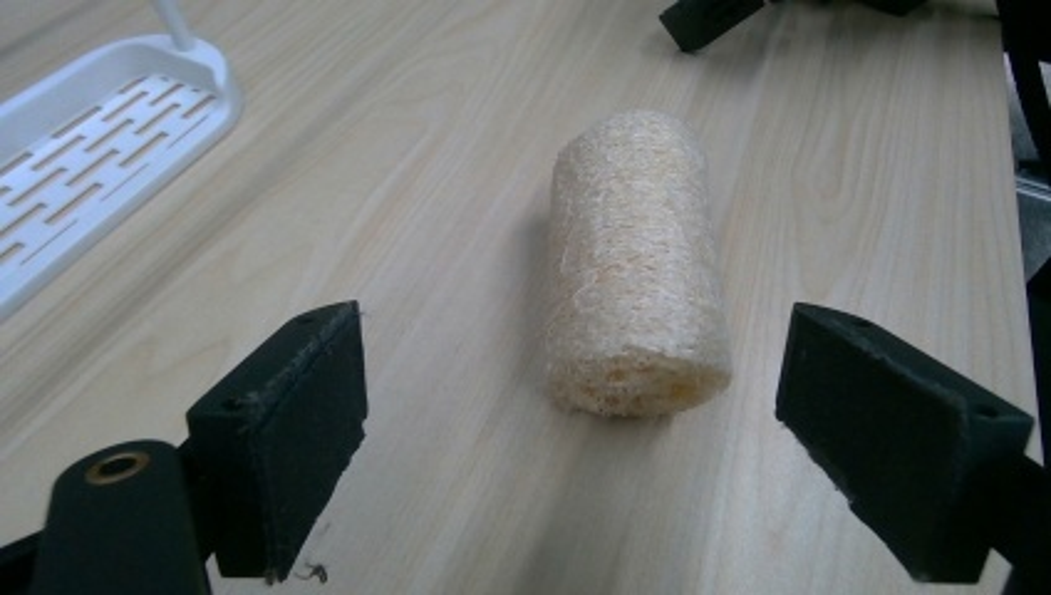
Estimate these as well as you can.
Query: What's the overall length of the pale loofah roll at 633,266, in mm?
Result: Roughly 85 millimeters.
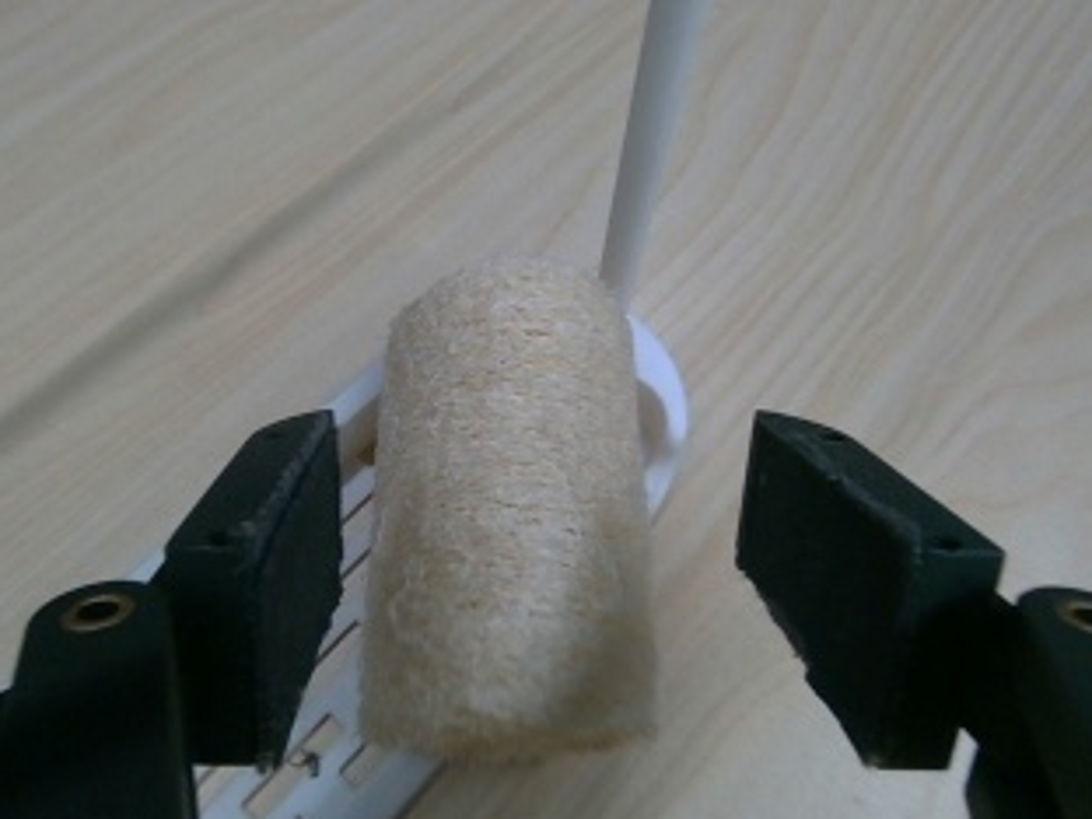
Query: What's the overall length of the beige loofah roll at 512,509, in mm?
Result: Roughly 79 millimeters.
